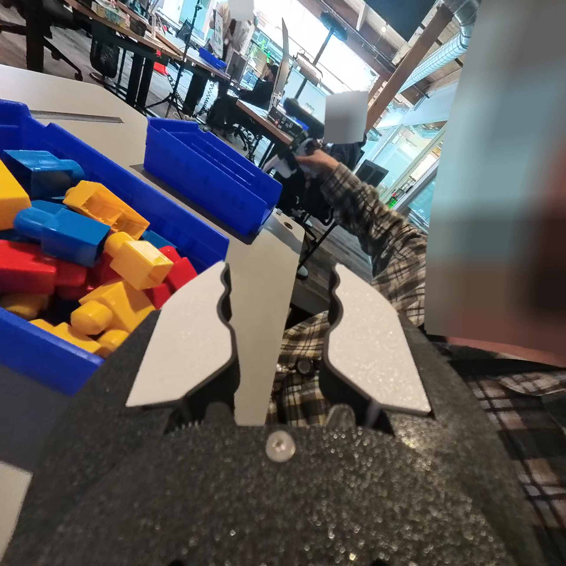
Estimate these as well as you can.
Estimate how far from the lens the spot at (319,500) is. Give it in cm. 4.2 centimeters
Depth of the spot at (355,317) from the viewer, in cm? 8.9 centimeters
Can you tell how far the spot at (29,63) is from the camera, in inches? 68.6 inches
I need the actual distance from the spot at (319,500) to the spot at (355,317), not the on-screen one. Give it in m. 0.057 meters
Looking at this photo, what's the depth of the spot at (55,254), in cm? 20.7 centimeters
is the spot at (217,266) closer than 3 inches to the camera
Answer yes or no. no
